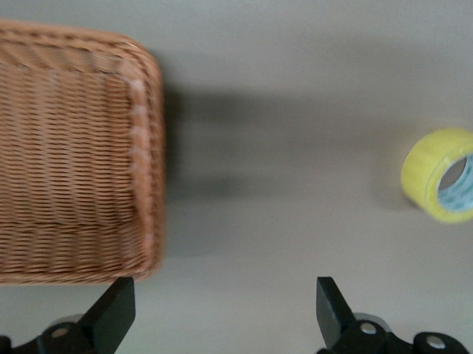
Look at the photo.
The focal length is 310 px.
Prompt: If the gripper moves 260 millimetres in the direction it points, is it still short of the brown basket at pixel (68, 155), or not? Return a boolean.
Response: False

Prompt: After going 110 millimetres forward, am I still short of the tape? Return a boolean.
Response: True

Prompt: How should I move — left/right, up/down — so the gripper aims at the brown basket?
Response: Needs 175 millimetres left and 60 millimetres up to point at the brown basket.

Prompt: Is it a move to the right to line the TCP up with the tape? Return a boolean.
Response: True

